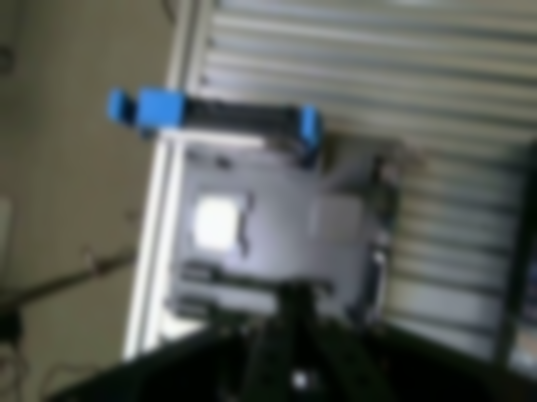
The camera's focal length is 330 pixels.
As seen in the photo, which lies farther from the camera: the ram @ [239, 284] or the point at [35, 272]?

The point at [35, 272].

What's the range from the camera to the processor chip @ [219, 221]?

31.9 cm.

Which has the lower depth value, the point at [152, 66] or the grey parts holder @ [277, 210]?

The grey parts holder @ [277, 210].

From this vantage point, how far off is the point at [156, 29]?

119.6 cm.

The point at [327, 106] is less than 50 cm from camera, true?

Yes.

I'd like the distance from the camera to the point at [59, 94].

125.2 cm.

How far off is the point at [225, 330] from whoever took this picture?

10.5 cm.

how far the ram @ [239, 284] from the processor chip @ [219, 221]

6.3 cm.

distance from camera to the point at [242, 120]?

18.0 cm.

